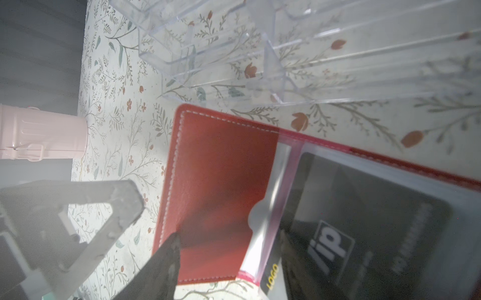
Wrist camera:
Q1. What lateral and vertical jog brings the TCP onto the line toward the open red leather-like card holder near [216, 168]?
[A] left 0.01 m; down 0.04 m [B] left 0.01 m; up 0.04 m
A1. [B] left 0.01 m; up 0.04 m

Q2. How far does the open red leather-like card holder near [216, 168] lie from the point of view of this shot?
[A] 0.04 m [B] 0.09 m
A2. [B] 0.09 m

